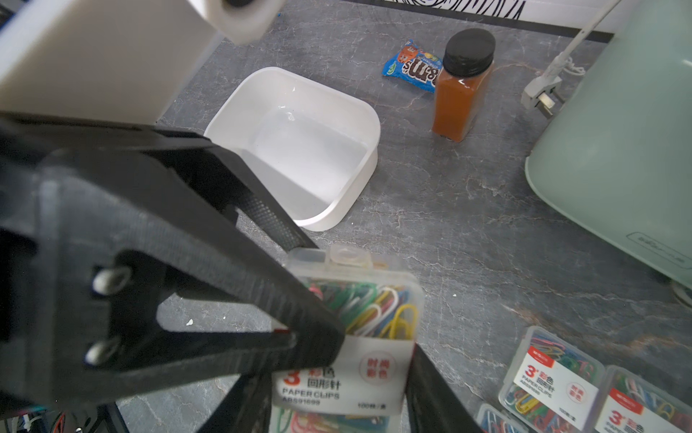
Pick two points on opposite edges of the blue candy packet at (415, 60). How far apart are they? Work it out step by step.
True size: about 4.7 cm
Edge pixels: (408, 82), (419, 49)
Size in pixels = sqrt((419 - 408)^2 + (82 - 49)^2) = 35 px
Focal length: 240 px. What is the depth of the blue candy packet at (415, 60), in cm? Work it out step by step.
Distance = focal length * true size / size in pixels = 240 * 4.7 / 35 = 32.2 cm
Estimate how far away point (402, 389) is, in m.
0.083
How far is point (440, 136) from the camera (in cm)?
31.8
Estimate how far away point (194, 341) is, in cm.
7.5
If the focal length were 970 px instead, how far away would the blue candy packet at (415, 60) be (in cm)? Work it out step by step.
Distance = focal length * true size / size in pixels = 970 * 4.7 / 35 = 130.3 cm
